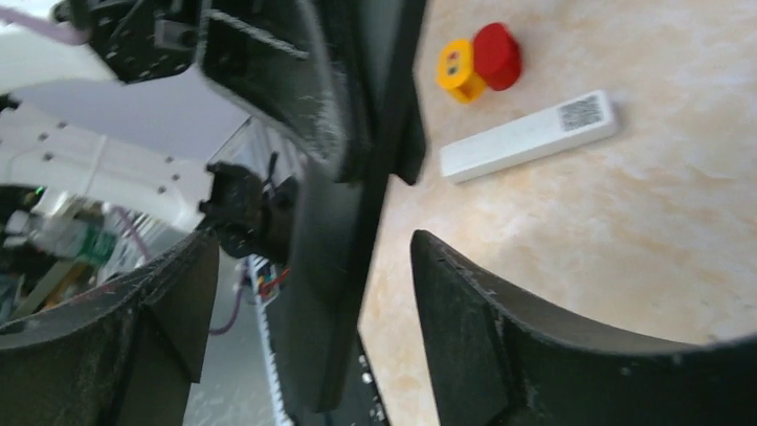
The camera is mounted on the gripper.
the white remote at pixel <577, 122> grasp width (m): 0.038
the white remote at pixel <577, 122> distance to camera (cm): 36.2
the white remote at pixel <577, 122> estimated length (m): 0.149
